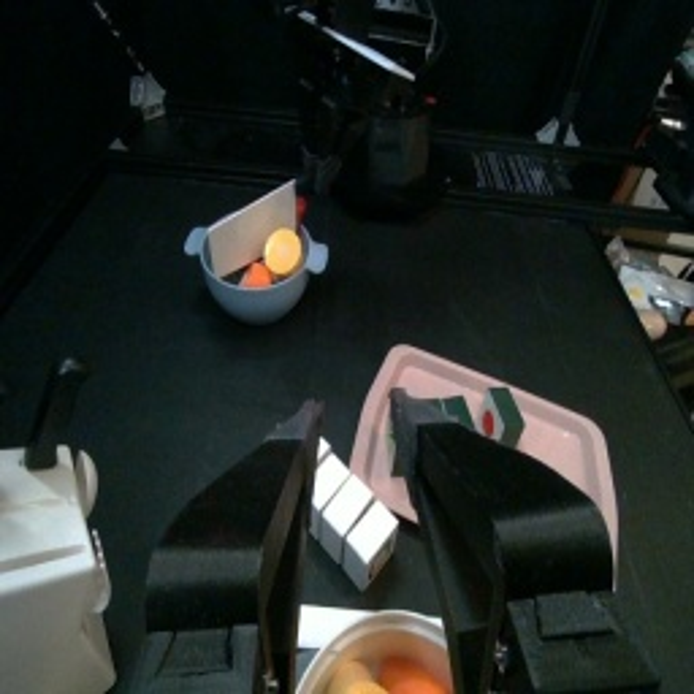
What's the depth to pixel 445,288 in mm? No need to be exact. Spell it out. Five hundred twenty-seven millimetres
Not the pixel distance, the real one: how far is pixel 375,307 from pixel 299,264 in mm? No need to be exact. Spell it out. Ninety-five millimetres
What's the depth of pixel 375,307 in this frame in mm? No need to be exact. Spell it out. Four hundred ninety-nine millimetres
Please report the distance between the lens and pixel 28,367. In mm, please. No need to be exact. Spell it out. Four hundred seventeen millimetres
Pixel 50,397 is less than 500 millimetres from camera, true? Yes
Checking: how far is pixel 299,264 from my camera right now in mm? No need to be exact. Spell it out. Four hundred eighty-five millimetres
What's the distance to pixel 367,399 from the camera position in mm? No need to be exact. Spell it out. Three hundred ninety-eight millimetres
Between pixel 421,229 and pixel 367,399, how far is it in mm? No need to be exact. Spell it out. Two hundred seventy-four millimetres
